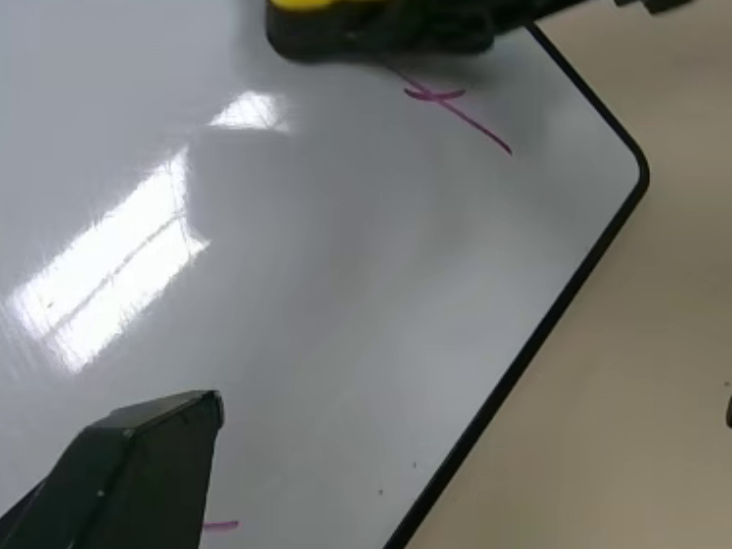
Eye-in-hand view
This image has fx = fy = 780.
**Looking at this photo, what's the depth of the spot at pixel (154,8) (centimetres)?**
21.0

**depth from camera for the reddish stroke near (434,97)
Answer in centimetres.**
24.5

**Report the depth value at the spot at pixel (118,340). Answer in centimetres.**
17.6

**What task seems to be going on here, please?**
The robot seems to be drawing or wiping pinkish marks on a glossy white surface.

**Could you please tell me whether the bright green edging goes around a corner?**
The edging is black, and it does.

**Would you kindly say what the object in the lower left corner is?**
It is a dark, angular piece that looks like one of the gripper's fingers.

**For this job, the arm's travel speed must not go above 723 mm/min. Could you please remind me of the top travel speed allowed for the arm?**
723 mm/min

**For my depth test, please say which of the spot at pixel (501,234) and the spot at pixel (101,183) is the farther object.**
spot at pixel (501,234)

